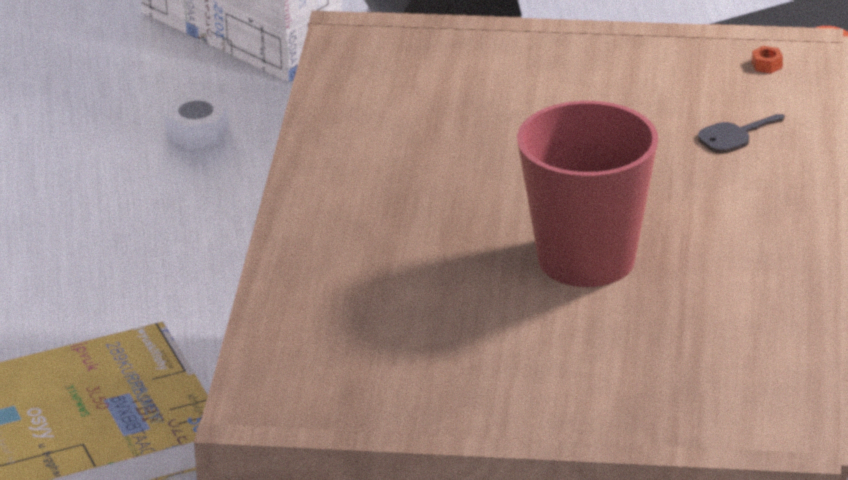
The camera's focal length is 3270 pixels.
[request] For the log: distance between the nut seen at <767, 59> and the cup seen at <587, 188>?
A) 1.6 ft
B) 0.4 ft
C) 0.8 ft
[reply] C) 0.8 ft
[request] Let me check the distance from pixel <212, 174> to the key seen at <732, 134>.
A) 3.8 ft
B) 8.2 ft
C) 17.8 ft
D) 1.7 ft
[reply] D) 1.7 ft
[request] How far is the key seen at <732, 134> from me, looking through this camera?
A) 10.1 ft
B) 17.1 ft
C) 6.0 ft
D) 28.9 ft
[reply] C) 6.0 ft
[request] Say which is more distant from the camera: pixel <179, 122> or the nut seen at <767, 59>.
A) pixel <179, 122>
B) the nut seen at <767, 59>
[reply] A) pixel <179, 122>
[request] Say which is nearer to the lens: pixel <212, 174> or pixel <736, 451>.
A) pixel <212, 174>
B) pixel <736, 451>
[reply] B) pixel <736, 451>
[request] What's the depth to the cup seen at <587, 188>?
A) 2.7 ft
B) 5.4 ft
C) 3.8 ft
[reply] B) 5.4 ft
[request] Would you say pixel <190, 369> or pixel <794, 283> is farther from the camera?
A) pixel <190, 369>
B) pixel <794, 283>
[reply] A) pixel <190, 369>
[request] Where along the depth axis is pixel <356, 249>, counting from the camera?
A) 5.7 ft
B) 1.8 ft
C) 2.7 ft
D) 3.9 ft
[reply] A) 5.7 ft
